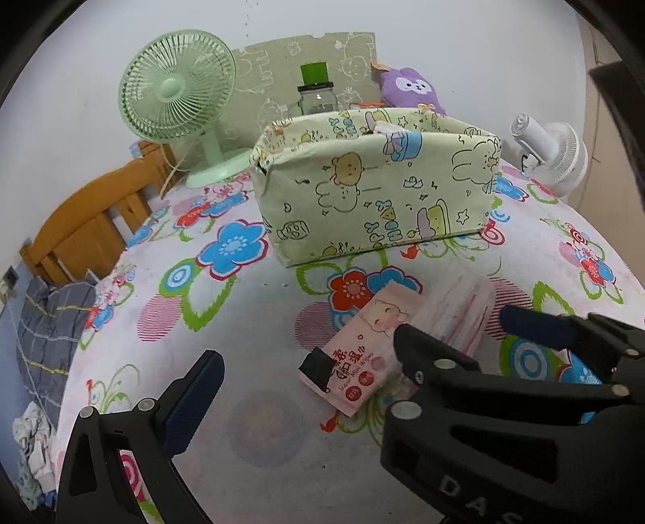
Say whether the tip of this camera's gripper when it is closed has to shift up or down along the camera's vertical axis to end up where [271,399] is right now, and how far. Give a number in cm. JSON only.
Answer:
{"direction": "down", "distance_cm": 3.5}

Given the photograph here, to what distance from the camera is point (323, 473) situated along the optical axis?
0.099 meters

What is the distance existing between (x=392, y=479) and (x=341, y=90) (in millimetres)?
692

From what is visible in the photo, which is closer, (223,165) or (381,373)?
(381,373)

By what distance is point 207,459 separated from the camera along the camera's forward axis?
4.17 inches

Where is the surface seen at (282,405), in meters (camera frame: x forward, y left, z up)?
(0.129, 0.025, -0.072)

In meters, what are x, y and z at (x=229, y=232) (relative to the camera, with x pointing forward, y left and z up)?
(0.268, 0.110, 0.057)

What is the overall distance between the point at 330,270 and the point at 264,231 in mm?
101

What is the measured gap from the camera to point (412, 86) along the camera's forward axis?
40.6cm

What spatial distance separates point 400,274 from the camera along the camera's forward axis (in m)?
0.186

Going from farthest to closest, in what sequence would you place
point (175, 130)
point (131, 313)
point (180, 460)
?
point (175, 130), point (131, 313), point (180, 460)

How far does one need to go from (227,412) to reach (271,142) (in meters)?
0.226

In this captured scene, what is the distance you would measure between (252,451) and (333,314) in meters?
0.104

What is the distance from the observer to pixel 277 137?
0.781 feet

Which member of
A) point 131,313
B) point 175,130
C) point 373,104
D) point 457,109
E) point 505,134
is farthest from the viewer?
point 505,134

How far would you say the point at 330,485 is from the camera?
0.094 metres

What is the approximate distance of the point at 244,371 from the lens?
0.147 meters

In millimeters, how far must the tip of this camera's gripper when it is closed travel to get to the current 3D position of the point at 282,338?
42

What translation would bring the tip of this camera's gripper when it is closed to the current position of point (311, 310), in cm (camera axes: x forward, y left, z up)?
(4.4, 1.0, 1.4)

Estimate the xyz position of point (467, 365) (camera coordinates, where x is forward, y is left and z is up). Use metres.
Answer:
(0.067, -0.045, -0.027)

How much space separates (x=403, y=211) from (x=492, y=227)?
0.390ft

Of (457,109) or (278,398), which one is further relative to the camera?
(457,109)

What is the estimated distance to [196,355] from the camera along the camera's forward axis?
0.524 feet

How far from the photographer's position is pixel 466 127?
6.72 inches

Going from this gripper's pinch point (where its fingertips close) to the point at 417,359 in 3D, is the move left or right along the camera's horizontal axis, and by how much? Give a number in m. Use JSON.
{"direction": "right", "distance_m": 0.033}

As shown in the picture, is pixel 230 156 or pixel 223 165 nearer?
pixel 223 165

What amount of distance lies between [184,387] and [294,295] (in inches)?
4.62
